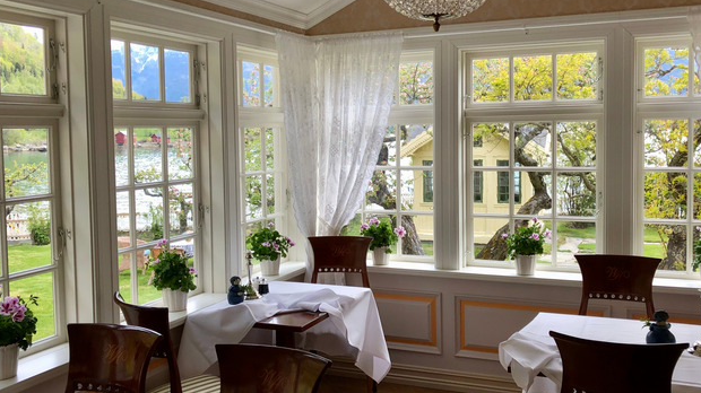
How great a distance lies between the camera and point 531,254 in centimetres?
454

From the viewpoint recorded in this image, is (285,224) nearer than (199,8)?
No

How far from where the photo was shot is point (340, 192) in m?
4.91

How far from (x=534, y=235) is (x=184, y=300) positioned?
2.22 meters

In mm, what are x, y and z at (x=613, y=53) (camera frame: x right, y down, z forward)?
(1605, -873, 4307)

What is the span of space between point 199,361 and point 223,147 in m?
1.29

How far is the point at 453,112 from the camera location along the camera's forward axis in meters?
4.72

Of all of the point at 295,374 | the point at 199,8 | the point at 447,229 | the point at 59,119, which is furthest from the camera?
the point at 447,229

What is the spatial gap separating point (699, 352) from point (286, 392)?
1.72 meters

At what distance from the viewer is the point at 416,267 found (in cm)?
490

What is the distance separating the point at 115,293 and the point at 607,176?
296cm

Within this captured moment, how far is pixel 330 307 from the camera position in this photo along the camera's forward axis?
3.86 m

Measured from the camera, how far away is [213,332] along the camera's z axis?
3.70 meters

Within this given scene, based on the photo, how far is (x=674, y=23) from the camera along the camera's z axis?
4134 millimetres

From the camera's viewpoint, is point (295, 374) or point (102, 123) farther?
point (102, 123)

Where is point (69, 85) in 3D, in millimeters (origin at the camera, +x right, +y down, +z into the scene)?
(-1307, -518, 3278)

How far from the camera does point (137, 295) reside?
151 inches

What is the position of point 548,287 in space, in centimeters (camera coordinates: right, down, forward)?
(126, 58, 448)

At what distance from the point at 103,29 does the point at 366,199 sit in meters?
2.42

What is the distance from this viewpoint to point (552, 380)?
2.75m

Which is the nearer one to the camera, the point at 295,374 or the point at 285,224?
the point at 295,374

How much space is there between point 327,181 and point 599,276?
1934 mm

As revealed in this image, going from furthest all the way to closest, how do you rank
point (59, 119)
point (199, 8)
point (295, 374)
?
point (199, 8) → point (59, 119) → point (295, 374)
